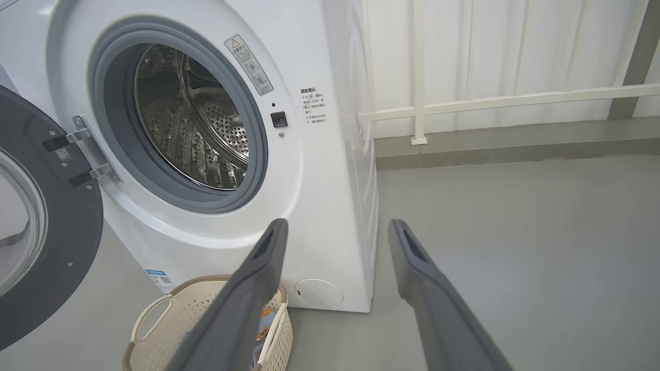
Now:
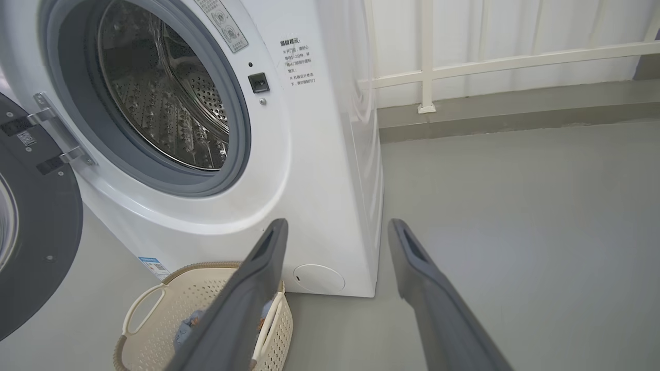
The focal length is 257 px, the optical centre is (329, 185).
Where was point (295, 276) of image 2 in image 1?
[296, 290]
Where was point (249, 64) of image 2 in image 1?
[272, 104]
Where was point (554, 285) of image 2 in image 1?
[533, 305]
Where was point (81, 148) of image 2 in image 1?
[109, 165]
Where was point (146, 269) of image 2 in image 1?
[152, 283]
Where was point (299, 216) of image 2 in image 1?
[304, 233]
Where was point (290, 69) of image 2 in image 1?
[306, 110]
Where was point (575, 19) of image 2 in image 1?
[552, 66]
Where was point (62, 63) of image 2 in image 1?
[105, 92]
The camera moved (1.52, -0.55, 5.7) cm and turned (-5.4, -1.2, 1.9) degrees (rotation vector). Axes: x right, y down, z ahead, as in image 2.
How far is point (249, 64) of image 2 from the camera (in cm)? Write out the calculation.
Same point in image 1: (272, 104)
Lens distortion: small
Corrected for the turn = (272, 104) rotated by (5.4, 1.2, -1.9) degrees = (273, 79)
Parallax in x = 273 − 249 = 24 px
Pixels from centre = 273 − 329 = -56 px
Depth = (focal length × move right − pixels from centre × move ahead) ÷ parallax = (257 × 1.52 − (-56) × 5.7) ÷ 24 = (390.64 − (-319.2)) ÷ 24 = 709.84 ÷ 24 = 29.6 cm
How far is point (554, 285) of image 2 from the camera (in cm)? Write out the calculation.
Same point in image 1: (533, 305)
Lens distortion: too large to triangulate
Depth ≈ 47.0 cm
